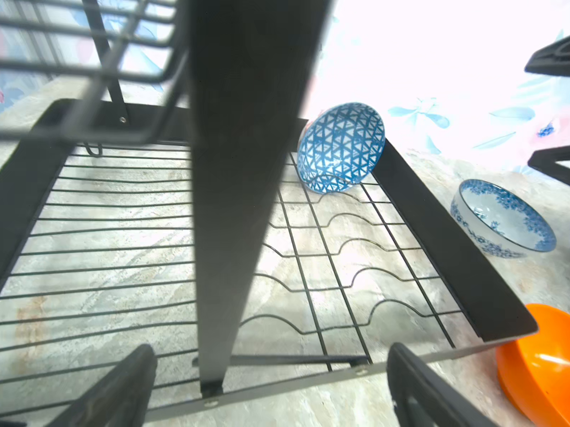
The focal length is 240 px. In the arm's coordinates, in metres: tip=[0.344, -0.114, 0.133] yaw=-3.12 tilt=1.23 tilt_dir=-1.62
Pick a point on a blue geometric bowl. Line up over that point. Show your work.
Blue geometric bowl: at (342, 143)
Spot straight below the gripper: (239, 407)
Offset right in the image ≈ 0.114 m
Offset up in the image ≈ 0.271 m
Image right, in the arm's axes = (cos(yaw), sin(yaw)) = (cos(-3.12), sin(-3.12)) = (-1.000, -0.022)
Image up, in the arm's axes = (-sin(yaw), cos(yaw)) = (0.022, -1.000)
Move = offset right · image right + offset up · image up = 0.114 · (-1.000, -0.022) + 0.271 · (0.022, -1.000) = (-0.108, -0.274) m
Goal = tip + move = (0.344, -0.114) + (-0.108, -0.274) = (0.236, -0.388) m
Distance to move = √((-0.108)² + (-0.274)²) = 0.295 m
Already lined up (within 0.02 m)? 0.295 ≥ 0.02, so no
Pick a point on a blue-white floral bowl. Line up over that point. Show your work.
Blue-white floral bowl: at (506, 226)
Spot straight below the gripper: (239, 407)
Offset right in the image ≈ 0.372 m
Offset up in the image ≈ 0.203 m
Image right, in the arm's axes = (cos(yaw), sin(yaw)) = (cos(-3.12), sin(-3.12)) = (-1.000, -0.022)
Image up, in the arm's axes = (-sin(yaw), cos(yaw)) = (0.022, -1.000)
Move = offset right · image right + offset up · image up = 0.372 · (-1.000, -0.022) + 0.203 · (0.022, -1.000) = (-0.368, -0.211) m
Goal = tip + move = (0.344, -0.114) + (-0.368, -0.211) = (-0.024, -0.325) m
Distance to move = √((-0.368)² + (-0.211)²) = 0.424 m
Already lined up (within 0.02 m)? 0.424 ≥ 0.02, so no
